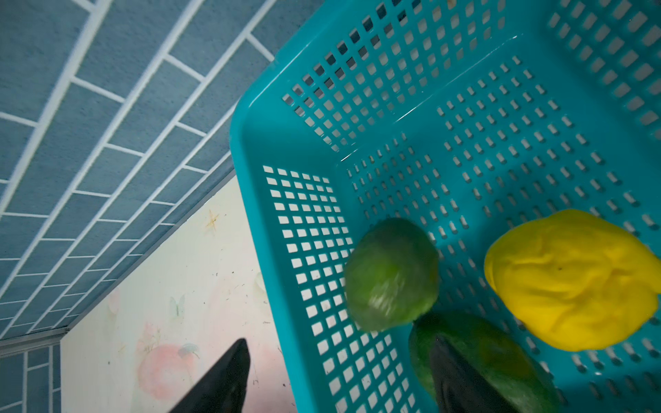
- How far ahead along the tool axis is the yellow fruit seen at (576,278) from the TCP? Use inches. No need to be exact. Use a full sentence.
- The forward offset of the yellow fruit seen at (576,278) from the gripper's fingertips along the gripper's axis is 1in.
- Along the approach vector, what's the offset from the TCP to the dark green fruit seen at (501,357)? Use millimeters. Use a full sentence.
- For the fingertips to be even with the dark green fruit seen at (501,357), the arm must advance 19mm.
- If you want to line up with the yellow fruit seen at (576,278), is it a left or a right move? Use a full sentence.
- To bring the tool in line with the yellow fruit seen at (576,278), nudge it right.
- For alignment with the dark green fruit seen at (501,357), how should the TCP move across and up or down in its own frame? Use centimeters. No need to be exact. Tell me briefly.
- The gripper should go 9cm to the right and 4cm down.
